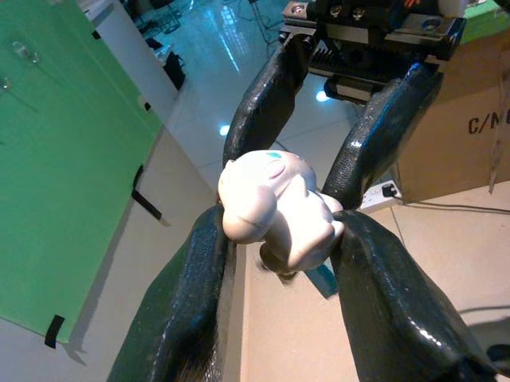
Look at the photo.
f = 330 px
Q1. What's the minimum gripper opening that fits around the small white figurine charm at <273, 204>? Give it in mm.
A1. About 36 mm.

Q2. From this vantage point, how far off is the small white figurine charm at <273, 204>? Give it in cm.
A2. Somewhere near 8.3 cm.

